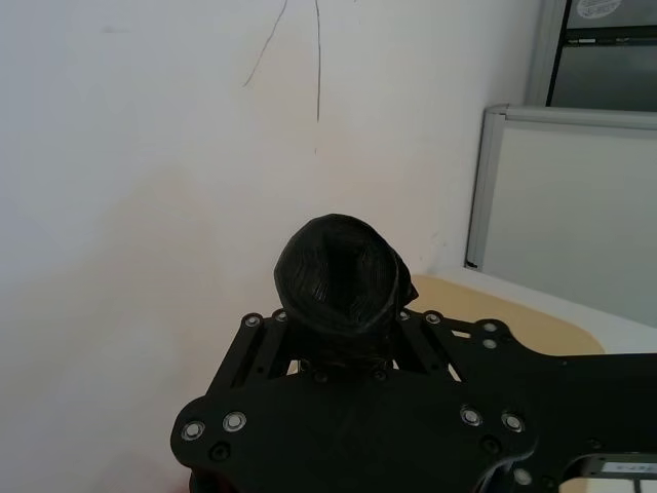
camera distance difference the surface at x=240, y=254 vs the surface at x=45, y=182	0.130m.
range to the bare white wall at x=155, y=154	0.225m.
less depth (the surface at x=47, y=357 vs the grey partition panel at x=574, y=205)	The surface at x=47, y=357.
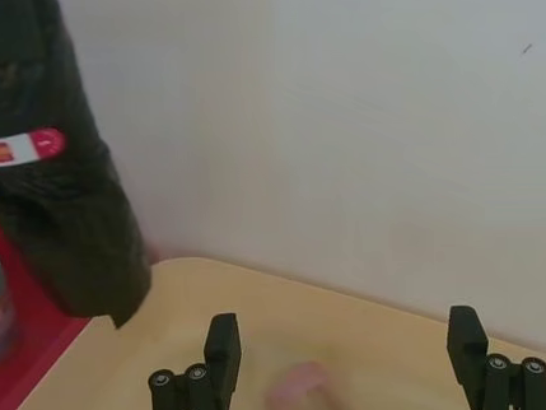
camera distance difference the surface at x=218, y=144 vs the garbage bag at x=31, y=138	0.179m.
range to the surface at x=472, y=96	0.260m.
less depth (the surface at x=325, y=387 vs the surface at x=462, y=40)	The surface at x=462, y=40.
